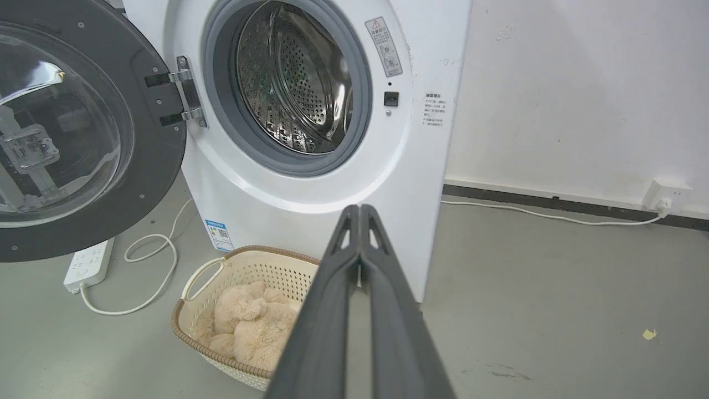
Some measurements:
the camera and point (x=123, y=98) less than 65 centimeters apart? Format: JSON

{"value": true}

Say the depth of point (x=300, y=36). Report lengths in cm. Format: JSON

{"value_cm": 72.7}

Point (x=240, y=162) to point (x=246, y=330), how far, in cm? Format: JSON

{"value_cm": 34.3}

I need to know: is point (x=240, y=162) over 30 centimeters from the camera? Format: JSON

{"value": true}

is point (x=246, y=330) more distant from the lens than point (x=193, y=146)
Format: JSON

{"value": false}

